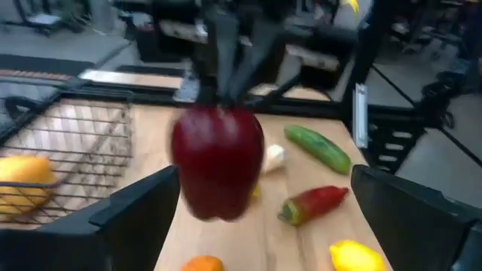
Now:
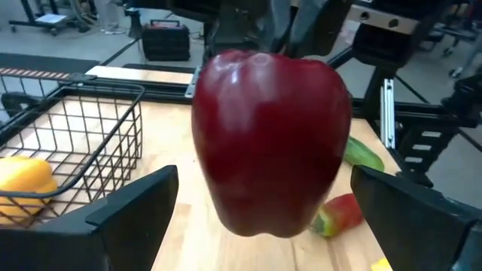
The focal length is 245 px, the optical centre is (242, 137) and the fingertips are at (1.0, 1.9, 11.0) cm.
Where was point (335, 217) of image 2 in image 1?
[303, 209]
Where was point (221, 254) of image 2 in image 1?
[202, 236]
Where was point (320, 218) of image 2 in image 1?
[289, 209]
